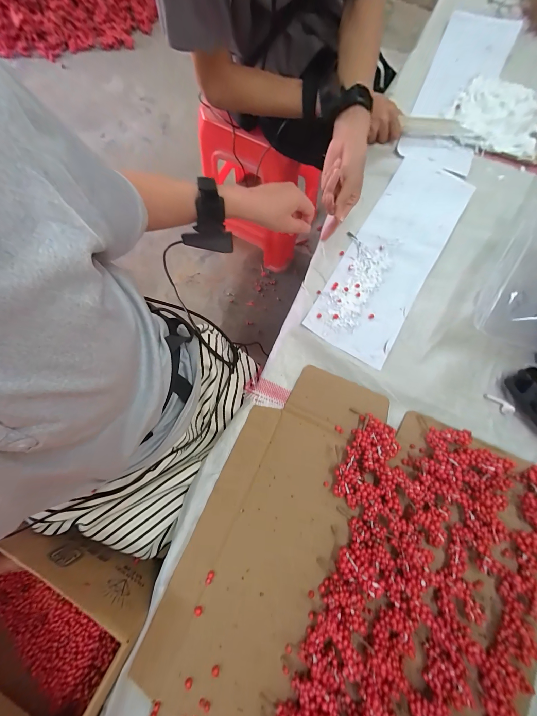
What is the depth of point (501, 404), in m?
0.41
